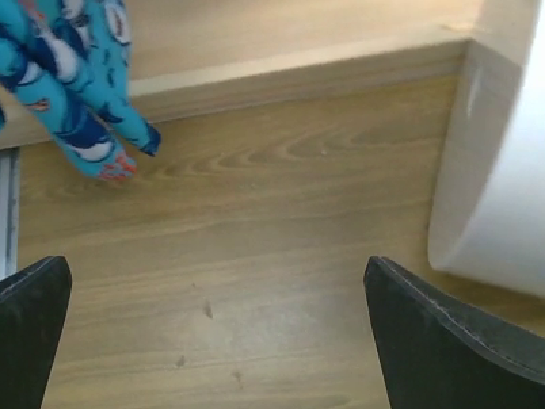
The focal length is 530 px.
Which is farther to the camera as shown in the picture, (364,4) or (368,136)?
(364,4)

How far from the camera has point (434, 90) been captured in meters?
0.486

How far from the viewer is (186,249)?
45.8 cm

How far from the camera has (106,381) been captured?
0.428 meters

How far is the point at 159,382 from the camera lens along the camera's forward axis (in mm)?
424

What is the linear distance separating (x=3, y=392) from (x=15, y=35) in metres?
0.199

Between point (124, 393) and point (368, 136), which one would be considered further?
point (368, 136)

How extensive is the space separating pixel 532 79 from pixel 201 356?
12.41 inches

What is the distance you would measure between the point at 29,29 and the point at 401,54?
30.4 cm

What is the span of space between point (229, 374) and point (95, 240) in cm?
16.8

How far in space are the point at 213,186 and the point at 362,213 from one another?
13.2cm

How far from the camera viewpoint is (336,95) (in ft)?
1.617

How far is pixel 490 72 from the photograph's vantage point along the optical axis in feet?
1.012

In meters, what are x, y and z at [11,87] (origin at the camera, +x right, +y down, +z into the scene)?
(-0.134, -0.060, 0.263)

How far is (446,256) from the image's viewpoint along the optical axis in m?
0.308

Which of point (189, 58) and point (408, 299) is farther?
point (189, 58)

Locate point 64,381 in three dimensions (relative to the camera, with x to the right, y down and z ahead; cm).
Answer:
(-17.3, 14.7, 43.0)

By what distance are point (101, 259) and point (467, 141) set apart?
0.312 meters

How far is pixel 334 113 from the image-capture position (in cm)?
48.7

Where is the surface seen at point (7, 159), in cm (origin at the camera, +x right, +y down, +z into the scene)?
(-26.3, -4.5, 50.8)

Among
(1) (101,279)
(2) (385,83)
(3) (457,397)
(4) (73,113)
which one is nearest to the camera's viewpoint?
(3) (457,397)

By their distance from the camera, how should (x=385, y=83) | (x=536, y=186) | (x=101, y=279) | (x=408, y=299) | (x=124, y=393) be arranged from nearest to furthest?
(x=408, y=299)
(x=536, y=186)
(x=124, y=393)
(x=101, y=279)
(x=385, y=83)

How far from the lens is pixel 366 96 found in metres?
0.490
